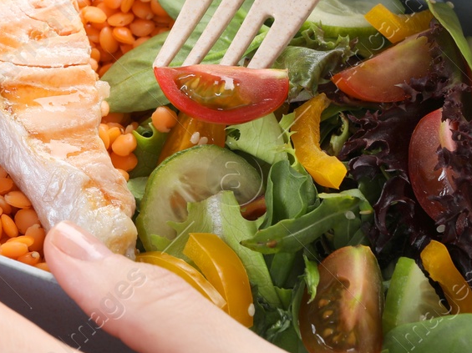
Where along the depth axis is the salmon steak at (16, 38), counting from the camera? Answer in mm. Its depth is about 404 mm.
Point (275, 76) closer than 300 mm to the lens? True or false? false
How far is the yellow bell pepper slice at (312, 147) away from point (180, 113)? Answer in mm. Just about 35 mm.
